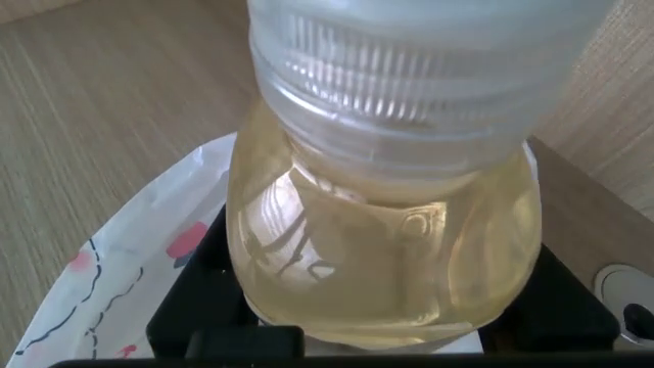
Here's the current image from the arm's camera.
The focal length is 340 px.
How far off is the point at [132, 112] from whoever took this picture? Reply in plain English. From the viewpoint of this photo, the point at [132, 112] is 10.6 inches away.
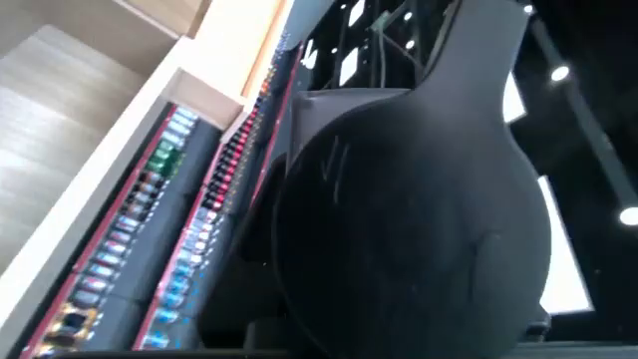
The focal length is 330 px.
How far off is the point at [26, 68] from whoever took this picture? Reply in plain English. From the viewpoint of this photo, the point at [26, 68] is 21.2 inches away.
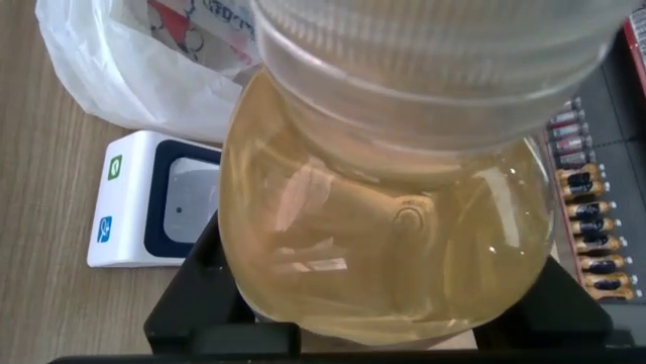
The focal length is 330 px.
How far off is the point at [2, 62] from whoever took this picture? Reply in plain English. From the viewpoint of this photo, the point at [2, 62] is 8.1 inches away.
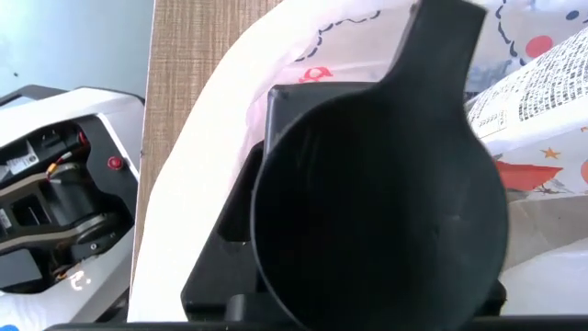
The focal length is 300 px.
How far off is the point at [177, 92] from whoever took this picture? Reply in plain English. From the viewpoint of this photo, the point at [177, 92] is 8.1 inches away.
